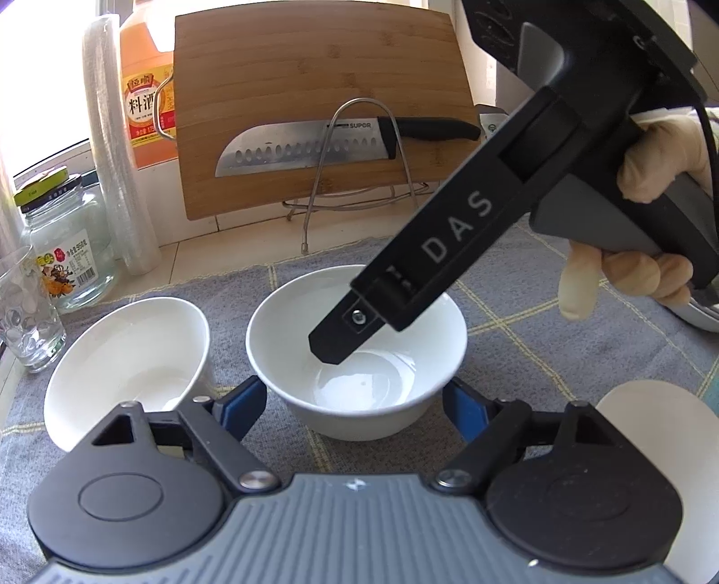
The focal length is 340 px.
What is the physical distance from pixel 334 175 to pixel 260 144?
3.24 inches

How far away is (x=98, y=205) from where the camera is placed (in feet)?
0.900

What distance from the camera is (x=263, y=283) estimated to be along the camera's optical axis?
287 millimetres

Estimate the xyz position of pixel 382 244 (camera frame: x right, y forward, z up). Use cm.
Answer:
(2.7, 33.9, 5.8)

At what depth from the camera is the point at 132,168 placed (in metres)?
0.278

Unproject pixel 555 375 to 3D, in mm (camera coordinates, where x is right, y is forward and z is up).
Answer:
(134, 193, -50)

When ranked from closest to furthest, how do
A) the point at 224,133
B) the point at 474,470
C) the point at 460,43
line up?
1. the point at 474,470
2. the point at 224,133
3. the point at 460,43

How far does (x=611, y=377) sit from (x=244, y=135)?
1.239ft

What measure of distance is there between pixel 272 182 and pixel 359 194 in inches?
5.69

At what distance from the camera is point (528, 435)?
0.083 meters

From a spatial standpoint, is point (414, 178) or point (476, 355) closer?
point (476, 355)

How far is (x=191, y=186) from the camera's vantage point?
0.941 feet

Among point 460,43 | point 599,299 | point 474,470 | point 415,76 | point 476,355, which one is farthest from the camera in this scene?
point 460,43

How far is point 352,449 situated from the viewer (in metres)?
0.163

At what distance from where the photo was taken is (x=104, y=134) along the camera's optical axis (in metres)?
0.235

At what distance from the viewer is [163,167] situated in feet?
1.094

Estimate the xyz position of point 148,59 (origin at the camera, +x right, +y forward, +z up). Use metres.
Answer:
(-0.244, 0.257, 0.284)

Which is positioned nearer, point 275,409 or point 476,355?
point 275,409

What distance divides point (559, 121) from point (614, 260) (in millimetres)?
78

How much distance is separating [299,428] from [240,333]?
0.096 metres

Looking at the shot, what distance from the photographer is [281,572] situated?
0.119 ft

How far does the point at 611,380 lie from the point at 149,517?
0.852ft
